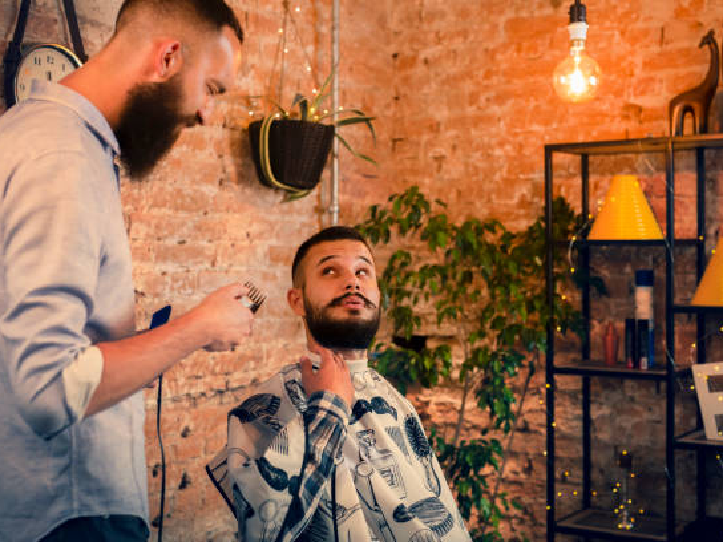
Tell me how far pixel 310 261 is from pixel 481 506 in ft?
5.05

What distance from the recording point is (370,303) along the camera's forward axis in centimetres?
214

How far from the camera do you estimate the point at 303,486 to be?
1.69m

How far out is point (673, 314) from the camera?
304 centimetres

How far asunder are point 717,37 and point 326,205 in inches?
70.5

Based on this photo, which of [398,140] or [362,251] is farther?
[398,140]

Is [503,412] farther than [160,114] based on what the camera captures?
Yes

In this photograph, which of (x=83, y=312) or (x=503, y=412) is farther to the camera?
(x=503, y=412)

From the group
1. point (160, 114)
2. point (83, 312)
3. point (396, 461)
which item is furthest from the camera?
point (396, 461)

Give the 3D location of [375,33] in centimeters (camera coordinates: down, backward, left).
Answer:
(-119, -394, -7)

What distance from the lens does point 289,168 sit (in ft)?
9.88

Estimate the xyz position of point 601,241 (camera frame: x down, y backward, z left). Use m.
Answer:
(-0.12, -3.21, -0.97)

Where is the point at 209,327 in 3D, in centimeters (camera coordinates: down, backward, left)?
(9, -132, 26)

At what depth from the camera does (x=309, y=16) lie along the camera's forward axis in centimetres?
343

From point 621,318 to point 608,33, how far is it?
1263 mm

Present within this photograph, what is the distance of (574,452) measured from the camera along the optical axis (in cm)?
357

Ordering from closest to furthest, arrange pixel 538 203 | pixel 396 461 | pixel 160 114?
pixel 160 114 → pixel 396 461 → pixel 538 203

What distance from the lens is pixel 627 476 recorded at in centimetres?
345

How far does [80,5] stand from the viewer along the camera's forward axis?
7.72ft

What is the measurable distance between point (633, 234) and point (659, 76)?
0.77m

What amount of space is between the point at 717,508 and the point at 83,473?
111 inches

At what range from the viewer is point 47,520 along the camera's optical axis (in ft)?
4.01

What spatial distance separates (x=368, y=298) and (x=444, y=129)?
1988 millimetres
